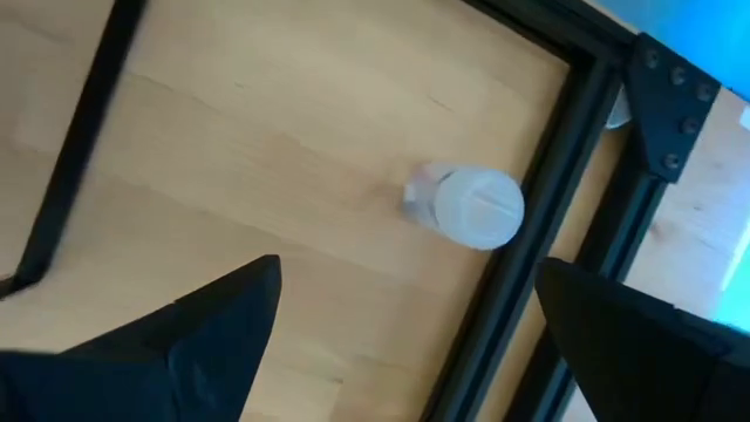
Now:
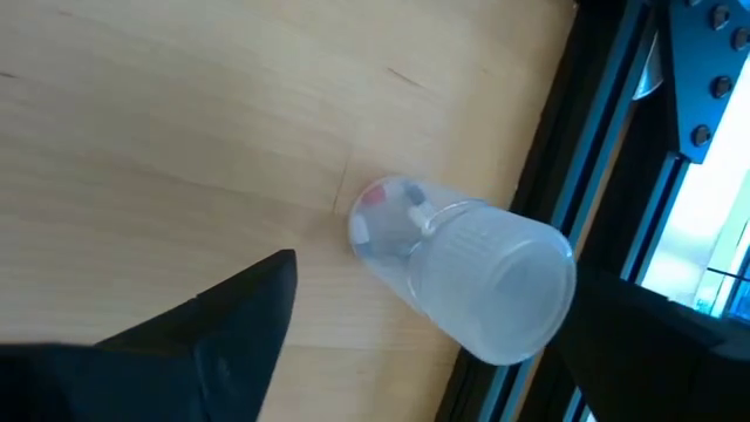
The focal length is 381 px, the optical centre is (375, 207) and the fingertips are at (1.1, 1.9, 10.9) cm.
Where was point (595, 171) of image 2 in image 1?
[574, 175]
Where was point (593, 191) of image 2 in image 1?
[572, 191]
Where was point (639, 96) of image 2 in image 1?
[610, 127]
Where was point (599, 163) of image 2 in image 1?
[577, 172]
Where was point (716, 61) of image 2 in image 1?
[679, 106]
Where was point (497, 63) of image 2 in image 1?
[503, 98]
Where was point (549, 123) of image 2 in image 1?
[543, 143]
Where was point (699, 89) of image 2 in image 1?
[665, 126]
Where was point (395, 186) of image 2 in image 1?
[430, 167]
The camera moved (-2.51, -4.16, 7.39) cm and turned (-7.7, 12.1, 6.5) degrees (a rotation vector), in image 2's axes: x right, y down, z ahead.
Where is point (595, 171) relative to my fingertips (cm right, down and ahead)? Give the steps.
In image 1: (574, 175)
Lens distortion: small
Without the rotation = (574, 175) rotated by (7.7, -12.1, -6.5) degrees = (477, 110)
Disparity in x = 477 - 595 = -118 px
Pixels from centre = 477 - 375 = 102 px
Depth = (focal length * move right - pixels from centre * move ahead) / disparity = (381 * (-2.51) - 102 * 7.39) / (-118) = (-956.31 - 753.78) / (-118) = -1710.09 / (-118) = 14.5 cm
Right of the camera = (x - centre x) * depth / focal length = (595 - 375) * 14.5 / 381 = 8.4 cm
Down from the camera = (y - centre y) * depth / focal length = (171 - 207) * 14.5 / 381 = -1.4 cm
From the fingertips = (right, down, depth) - fingertips = (8.4, -1.4, 14.5) - (1.1, 1.9, 10.9) = (7.3, -3.3, 3.6) cm
Between the fingers? no
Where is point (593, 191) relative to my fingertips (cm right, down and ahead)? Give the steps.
In image 1: (572, 191)
Lens distortion: small
Without the rotation = (572, 191) rotated by (7.7, -12.1, -6.5) degrees = (476, 126)
Disparity in x = 476 - 593 = -117 px
Pixels from centre = 476 - 375 = 101 px
Depth = (focal length * move right - pixels from centre * move ahead) / disparity = (381 * (-2.51) - 101 * 7.39) / (-117) = (-956.31 - 746.39) / (-117) = -1702.7 / (-117) = 14.6 cm
Right of the camera = (x - centre x) * depth / focal length = (593 - 375) * 14.6 / 381 = 8.4 cm
Down from the camera = (y - centre y) * depth / focal length = (191 - 207) * 14.6 / 381 = -0.6 cm
From the fingertips = (right, down, depth) - fingertips = (8.4, -0.6, 14.6) - (1.1, 1.9, 10.9) = (7.3, -2.5, 3.7) cm
Between the fingers? no
